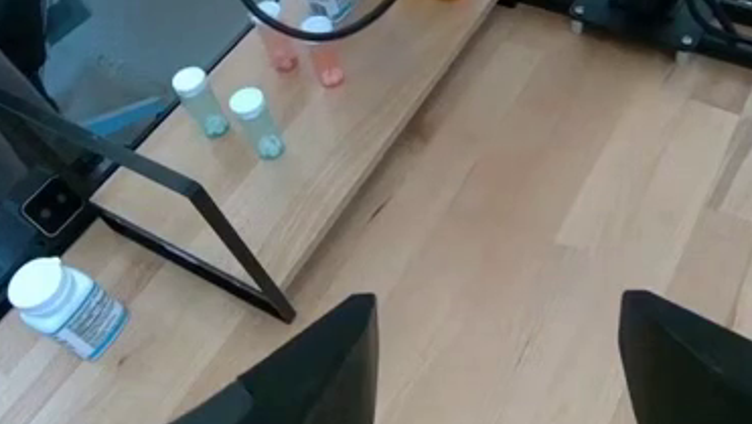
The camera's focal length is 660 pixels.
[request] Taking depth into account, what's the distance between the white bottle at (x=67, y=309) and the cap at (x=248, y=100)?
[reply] 20.0 cm.
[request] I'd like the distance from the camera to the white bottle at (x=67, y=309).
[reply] 46.9 cm.
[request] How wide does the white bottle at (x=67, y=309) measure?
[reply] 4.7 cm.
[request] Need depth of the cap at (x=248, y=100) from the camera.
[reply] 50.0 cm.
